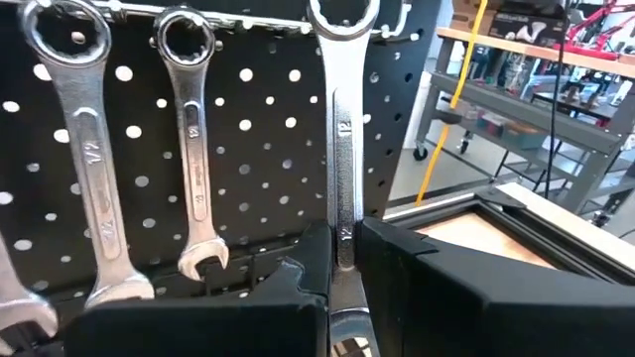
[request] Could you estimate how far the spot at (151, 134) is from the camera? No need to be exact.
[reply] Approximately 0.15 meters.
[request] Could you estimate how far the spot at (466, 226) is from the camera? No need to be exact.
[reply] Approximately 0.49 meters.
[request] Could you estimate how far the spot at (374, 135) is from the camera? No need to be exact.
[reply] Approximately 0.22 meters.
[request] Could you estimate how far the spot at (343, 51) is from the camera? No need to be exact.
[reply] Approximately 0.10 meters.
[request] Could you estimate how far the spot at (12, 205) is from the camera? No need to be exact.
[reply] Approximately 0.14 meters.
